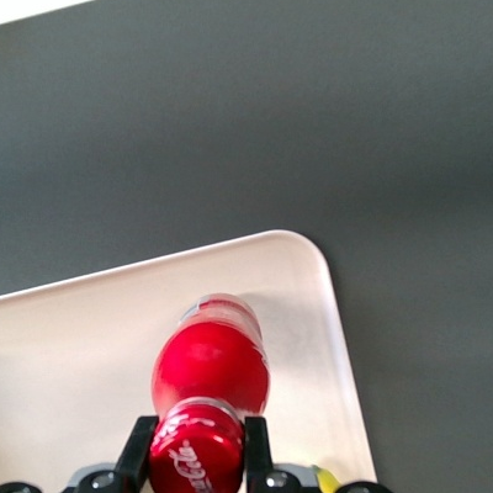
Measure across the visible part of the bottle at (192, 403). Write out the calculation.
Real size ≈ 4.2 cm
Edges: (153, 402), (264, 406)
Apparent size = √((264 - 153)² + (406 - 402)²) = 111 px
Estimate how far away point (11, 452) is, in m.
0.353
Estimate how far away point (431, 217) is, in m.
0.326
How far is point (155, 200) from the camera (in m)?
0.342
